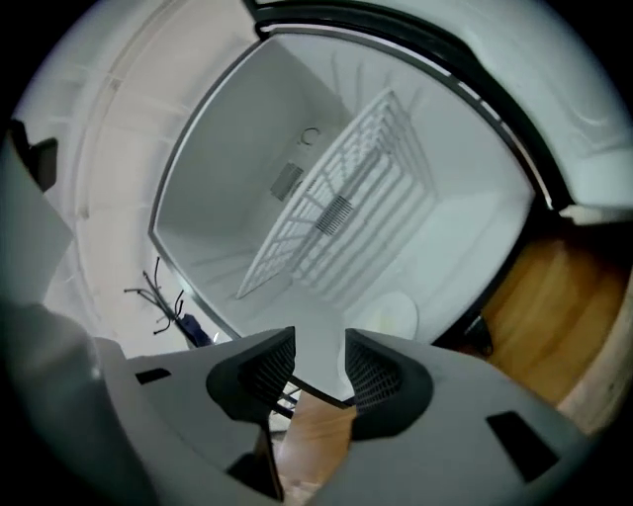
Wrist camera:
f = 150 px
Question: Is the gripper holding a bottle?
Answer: No, there is no bottle in the gripper.

Question: How far does the camera sit from the spot at (297, 149) (centimeters)? Leave out the unit.
Answer: 31.8

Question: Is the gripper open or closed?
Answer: The gripper is open, with a gap between its two fingers.

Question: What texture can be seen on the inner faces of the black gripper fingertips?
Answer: A fine grid-like texture

